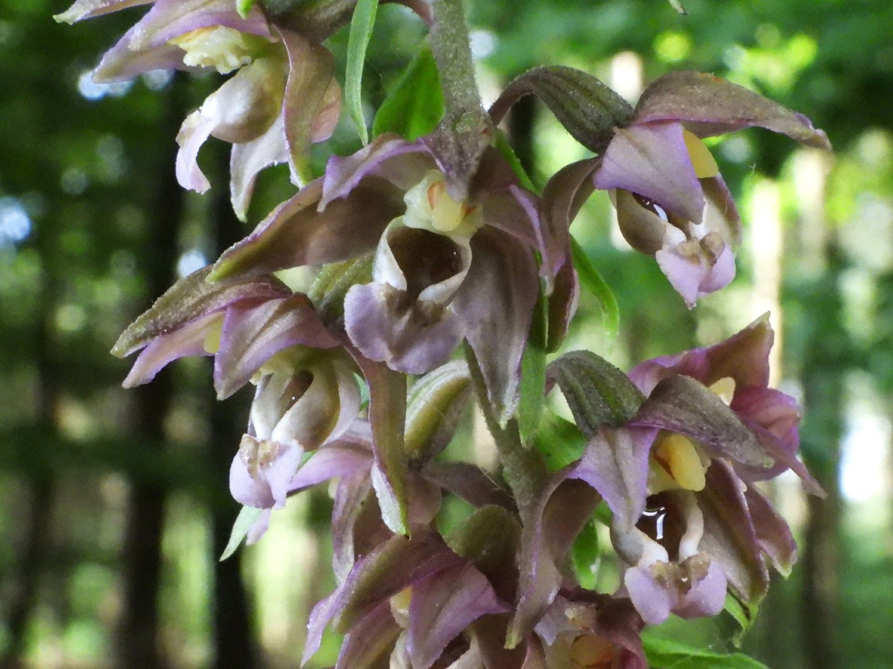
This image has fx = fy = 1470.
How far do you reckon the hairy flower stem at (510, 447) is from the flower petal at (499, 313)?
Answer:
about 0.4 inches
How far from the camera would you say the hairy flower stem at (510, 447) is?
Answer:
about 3.1 inches
